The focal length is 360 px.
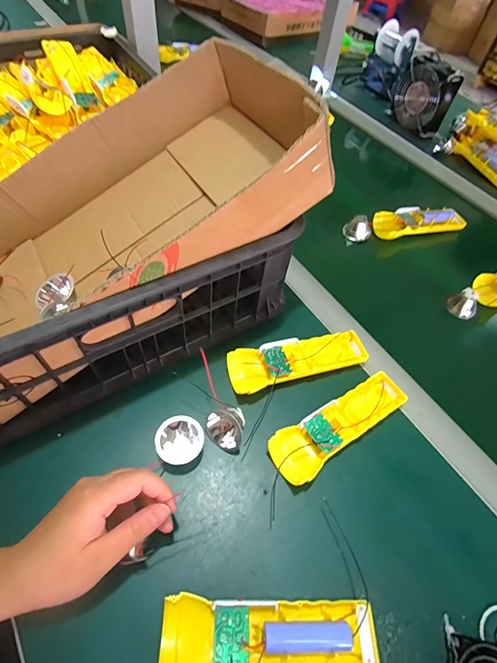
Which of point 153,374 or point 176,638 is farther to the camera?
point 153,374

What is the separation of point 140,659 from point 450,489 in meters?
0.31

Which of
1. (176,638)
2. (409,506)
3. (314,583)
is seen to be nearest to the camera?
(176,638)

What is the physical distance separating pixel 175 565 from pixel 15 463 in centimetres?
17.9

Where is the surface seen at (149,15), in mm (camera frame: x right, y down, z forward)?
(-158, -502, 564)

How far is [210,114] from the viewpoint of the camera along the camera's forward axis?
0.44 m

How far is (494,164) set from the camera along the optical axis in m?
0.70

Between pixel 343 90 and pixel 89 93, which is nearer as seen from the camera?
pixel 89 93

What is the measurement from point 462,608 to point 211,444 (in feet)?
0.85

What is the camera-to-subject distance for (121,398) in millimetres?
382

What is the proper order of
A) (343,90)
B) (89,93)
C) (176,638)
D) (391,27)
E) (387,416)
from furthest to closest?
(343,90) > (391,27) > (89,93) > (387,416) > (176,638)

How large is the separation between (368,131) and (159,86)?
0.61 meters

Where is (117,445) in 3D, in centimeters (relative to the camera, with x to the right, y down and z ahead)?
(-13.7, 12.0, 37.2)

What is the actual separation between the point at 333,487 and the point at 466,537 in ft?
0.43

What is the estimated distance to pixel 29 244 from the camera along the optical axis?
0.43 m

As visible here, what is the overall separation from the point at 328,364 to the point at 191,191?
0.825 ft

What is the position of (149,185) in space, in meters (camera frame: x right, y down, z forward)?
(-0.117, -0.172, 0.418)

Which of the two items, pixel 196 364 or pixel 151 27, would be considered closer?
pixel 196 364

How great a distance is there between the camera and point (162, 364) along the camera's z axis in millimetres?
403

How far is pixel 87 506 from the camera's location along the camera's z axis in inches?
10.17

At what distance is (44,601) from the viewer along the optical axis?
0.811ft

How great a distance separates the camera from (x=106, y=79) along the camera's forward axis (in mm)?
539

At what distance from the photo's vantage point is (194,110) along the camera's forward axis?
0.43 meters
